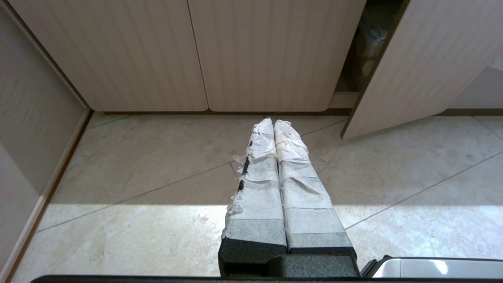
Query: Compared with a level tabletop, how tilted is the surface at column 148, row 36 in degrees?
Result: 88 degrees
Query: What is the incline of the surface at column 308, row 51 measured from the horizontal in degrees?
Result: 87 degrees
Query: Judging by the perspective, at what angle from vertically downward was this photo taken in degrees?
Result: 36 degrees
